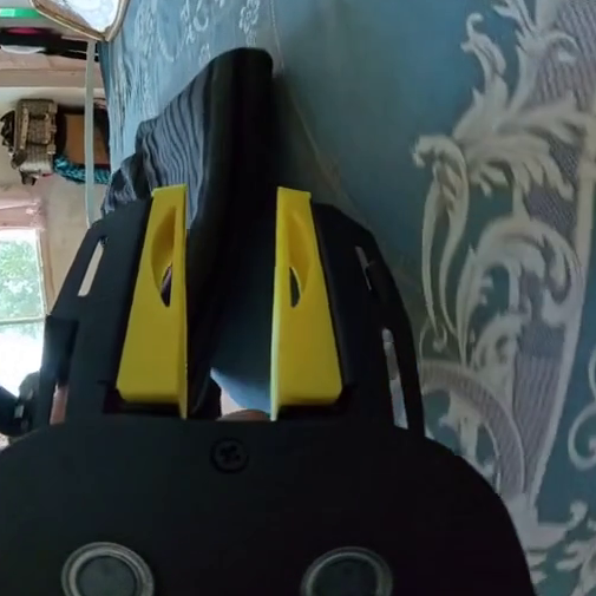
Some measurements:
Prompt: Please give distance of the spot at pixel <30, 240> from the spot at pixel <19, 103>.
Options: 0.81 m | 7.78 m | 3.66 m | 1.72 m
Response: 1.72 m

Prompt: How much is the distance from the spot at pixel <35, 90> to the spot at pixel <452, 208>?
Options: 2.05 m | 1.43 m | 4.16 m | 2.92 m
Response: 2.92 m

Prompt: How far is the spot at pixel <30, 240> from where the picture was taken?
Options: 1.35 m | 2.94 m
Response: 2.94 m

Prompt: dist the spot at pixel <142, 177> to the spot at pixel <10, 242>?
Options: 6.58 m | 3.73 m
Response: 3.73 m

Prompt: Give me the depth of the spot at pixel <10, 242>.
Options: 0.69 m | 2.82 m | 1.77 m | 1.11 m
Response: 2.82 m

